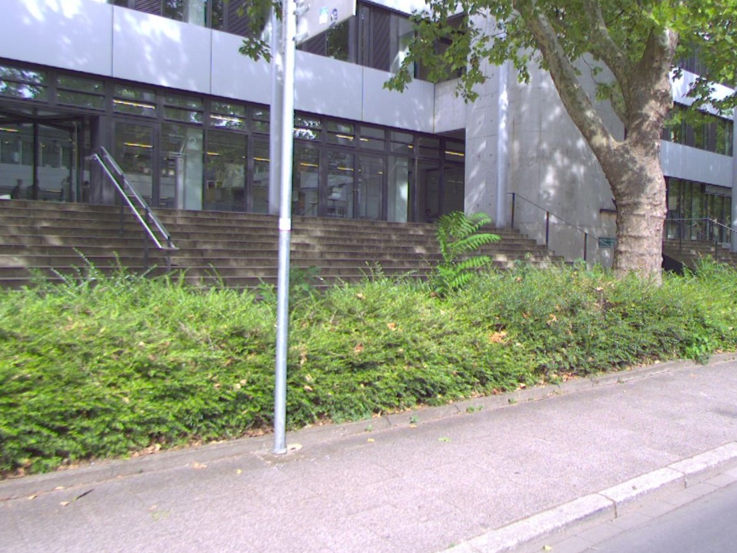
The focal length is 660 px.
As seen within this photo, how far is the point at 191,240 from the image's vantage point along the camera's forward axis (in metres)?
12.2

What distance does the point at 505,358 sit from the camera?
637 cm

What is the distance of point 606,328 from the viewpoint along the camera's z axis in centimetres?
742

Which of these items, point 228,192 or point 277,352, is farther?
point 228,192

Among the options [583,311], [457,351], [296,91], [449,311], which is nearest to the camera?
[296,91]

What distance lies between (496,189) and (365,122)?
4.71 meters

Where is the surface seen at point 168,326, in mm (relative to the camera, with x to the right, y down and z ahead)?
(-1511, 362, 5151)

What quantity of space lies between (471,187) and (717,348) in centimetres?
1290

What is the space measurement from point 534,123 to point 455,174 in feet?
23.0

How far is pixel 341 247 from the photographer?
1408 centimetres

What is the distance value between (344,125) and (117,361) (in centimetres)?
1769

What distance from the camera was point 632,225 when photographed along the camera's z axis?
9074 millimetres

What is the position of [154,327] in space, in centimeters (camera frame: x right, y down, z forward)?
(-160, 36, 511)

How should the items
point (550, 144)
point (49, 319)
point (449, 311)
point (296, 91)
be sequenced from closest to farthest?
point (296, 91) → point (49, 319) → point (449, 311) → point (550, 144)

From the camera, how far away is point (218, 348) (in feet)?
15.9

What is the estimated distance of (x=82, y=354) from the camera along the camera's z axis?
174 inches

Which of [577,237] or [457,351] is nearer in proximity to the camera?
[457,351]

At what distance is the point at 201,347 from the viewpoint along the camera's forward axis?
496cm

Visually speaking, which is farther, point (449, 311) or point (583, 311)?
point (583, 311)

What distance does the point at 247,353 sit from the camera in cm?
512

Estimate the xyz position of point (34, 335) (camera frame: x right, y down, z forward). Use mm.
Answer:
(-2137, 360, 4426)

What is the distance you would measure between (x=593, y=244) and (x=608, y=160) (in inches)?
463

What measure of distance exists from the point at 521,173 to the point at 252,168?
793cm
